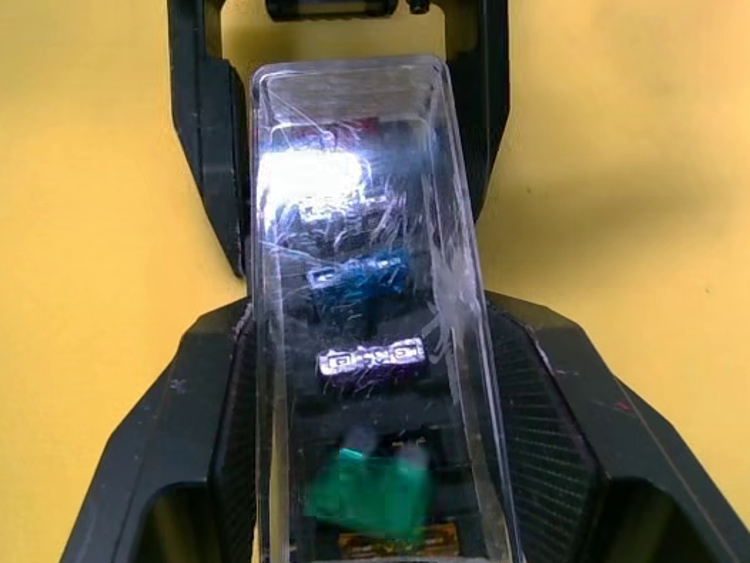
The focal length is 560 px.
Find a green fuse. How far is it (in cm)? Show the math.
Position in the image: (365, 493)
Edges: (324, 471), (428, 500)
Size in the image = sqrt((428 - 324)**2 + (500 - 471)**2) = 108 px
Actual size ~ 1.6 cm
Distance = focal length * actual size / size in the image = 560 * 1.6 / 108 = 8.3 cm
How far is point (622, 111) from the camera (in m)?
0.160
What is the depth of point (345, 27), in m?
0.166
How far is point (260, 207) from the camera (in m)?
0.101
